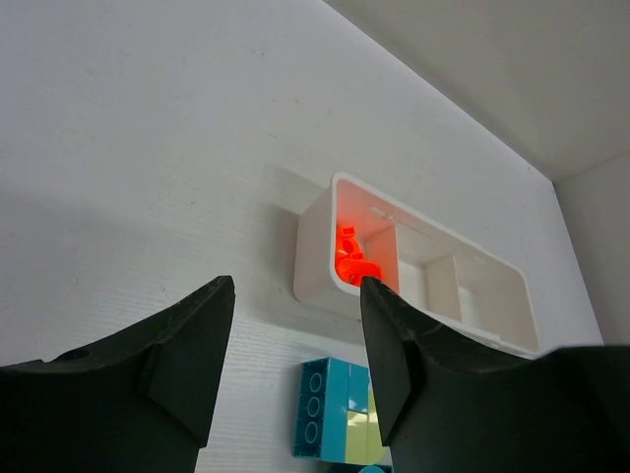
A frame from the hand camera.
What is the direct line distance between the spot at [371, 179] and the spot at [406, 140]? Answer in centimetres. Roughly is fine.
12 centimetres

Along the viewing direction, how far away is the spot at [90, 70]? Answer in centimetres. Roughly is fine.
27 centimetres

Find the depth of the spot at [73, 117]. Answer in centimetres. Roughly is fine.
25 centimetres

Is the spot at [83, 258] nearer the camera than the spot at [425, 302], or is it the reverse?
the spot at [83, 258]

